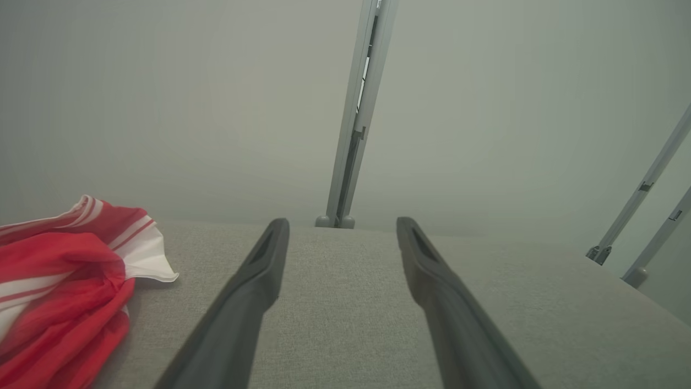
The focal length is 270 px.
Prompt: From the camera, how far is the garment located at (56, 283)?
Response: The camera is 21.3 cm from the garment located at (56, 283).

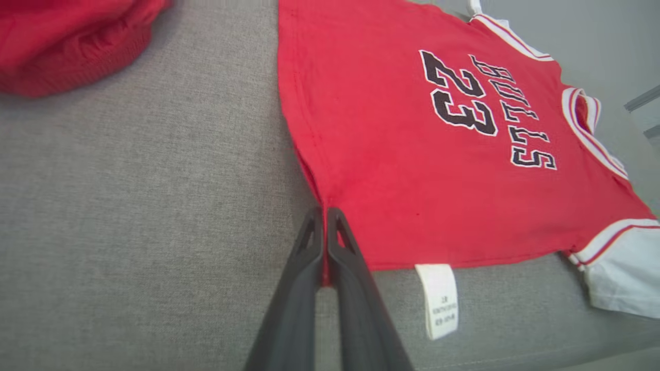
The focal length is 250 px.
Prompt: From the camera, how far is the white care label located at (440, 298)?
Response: The camera is 17.3 cm from the white care label located at (440, 298).

